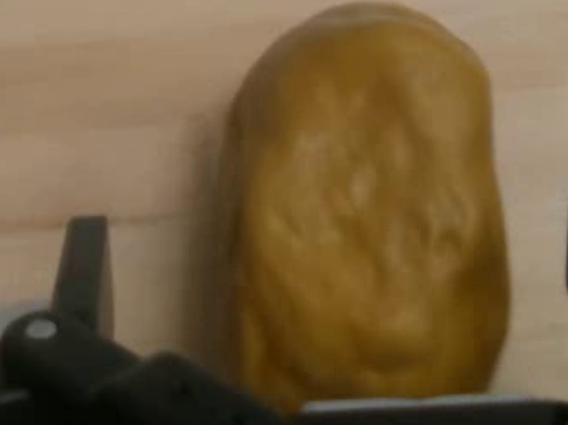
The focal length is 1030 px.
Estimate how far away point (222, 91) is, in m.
0.28
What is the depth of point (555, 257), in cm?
25.7
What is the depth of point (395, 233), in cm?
21.1
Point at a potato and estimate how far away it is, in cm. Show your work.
Location: (359, 185)
Edges: (231, 216), (496, 190)
Apparent size = √((496 − 231)² + (216 − 190)²) = 266 px
Physical size ≈ 5.5 cm
Distance from the camera = focal length × physical size / apparent size = 1030 × 5.5 / 266 = 21.3 cm
